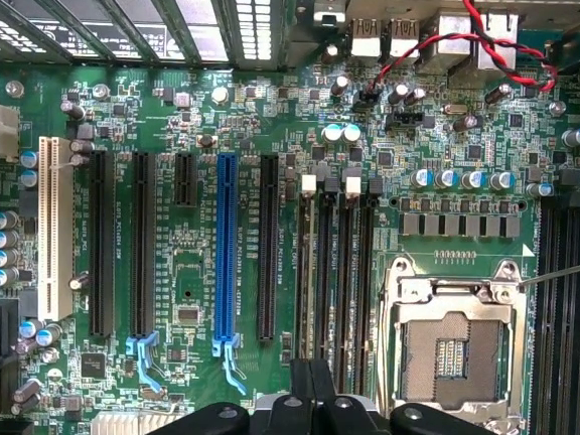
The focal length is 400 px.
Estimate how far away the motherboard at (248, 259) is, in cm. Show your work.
True size ≈ 26.9 cm
Opposite edges: (14, 263), (536, 256)
Size in the image = sqrt((536 - 14)^2 + (263 - 256)^2) = 522 px
Distance from the camera = focal length * true size / size in the image = 400 * 26.9 / 522 = 20.6 cm
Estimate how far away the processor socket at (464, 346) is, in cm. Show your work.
True size ≈ 7.5 cm
Opposite edges: (383, 344), (524, 348)
Size in the image = sqrt((524 - 383)^2 + (348 - 344)^2) = 141 px
Distance from the camera = focal length * true size / size in the image = 400 * 7.5 / 141 = 21.3 cm
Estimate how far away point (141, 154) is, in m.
0.189
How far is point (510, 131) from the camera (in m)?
0.203
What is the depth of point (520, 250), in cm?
20.5
